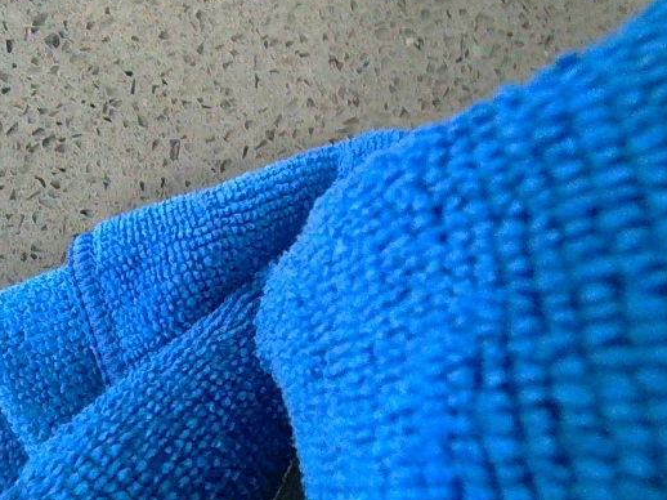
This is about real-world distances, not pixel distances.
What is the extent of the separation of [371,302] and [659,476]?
0.106 ft

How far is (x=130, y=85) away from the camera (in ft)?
0.370

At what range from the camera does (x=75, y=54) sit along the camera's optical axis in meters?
0.113

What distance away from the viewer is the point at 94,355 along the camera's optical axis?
8.3cm

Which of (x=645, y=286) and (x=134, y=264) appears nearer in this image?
(x=645, y=286)

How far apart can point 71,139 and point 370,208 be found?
7.9cm

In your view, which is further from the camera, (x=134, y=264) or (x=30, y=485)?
(x=134, y=264)

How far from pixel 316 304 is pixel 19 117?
0.283 feet

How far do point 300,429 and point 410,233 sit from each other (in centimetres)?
2.9

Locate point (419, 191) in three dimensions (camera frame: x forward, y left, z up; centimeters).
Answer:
(6.2, -1.0, 0.7)

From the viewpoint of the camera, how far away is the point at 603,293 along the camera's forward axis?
0.052 metres

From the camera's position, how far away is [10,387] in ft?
0.261

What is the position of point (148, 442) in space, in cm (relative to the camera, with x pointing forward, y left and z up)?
(6.7, 2.5, -2.6)

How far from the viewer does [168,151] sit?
0.111 m

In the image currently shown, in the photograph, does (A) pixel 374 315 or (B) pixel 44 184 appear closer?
(A) pixel 374 315

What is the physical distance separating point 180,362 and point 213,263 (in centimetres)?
1.8

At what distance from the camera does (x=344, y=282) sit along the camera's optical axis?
6.4 cm

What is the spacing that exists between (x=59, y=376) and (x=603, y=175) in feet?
0.271

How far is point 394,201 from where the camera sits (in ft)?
0.205

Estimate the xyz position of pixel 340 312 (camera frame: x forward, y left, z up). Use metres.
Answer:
(0.064, -0.001, -0.008)

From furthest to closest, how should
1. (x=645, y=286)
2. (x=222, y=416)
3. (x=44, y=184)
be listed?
(x=44, y=184) > (x=222, y=416) > (x=645, y=286)

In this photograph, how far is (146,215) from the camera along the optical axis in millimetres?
91

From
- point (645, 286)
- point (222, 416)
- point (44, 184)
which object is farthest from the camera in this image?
point (44, 184)
